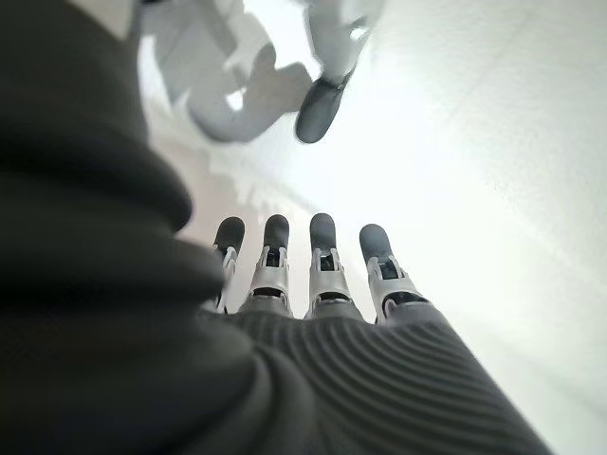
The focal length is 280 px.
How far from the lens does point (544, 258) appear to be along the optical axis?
0.581 metres

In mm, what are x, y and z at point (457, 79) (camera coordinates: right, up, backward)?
(331, 280, -526)

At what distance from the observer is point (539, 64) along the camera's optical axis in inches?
20.13

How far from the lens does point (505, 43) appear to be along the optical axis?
0.509 m

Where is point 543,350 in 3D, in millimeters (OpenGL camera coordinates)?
(578, -263, -613)

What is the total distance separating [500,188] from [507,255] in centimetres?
14.1

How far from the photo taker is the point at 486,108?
21.00 inches

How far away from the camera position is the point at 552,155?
542 mm

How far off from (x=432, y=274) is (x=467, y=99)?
0.348 metres

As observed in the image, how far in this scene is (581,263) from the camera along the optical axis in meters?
0.578

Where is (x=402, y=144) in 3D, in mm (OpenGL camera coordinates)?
(241, 167, -556)

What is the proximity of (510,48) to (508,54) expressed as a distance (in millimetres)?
10

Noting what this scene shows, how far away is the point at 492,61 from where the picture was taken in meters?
0.517

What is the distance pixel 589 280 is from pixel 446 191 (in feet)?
1.205

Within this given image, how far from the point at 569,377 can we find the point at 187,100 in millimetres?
1013

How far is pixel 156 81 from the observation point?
0.552 meters

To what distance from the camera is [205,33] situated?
0.531 m

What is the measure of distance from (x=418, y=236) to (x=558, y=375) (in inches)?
17.94
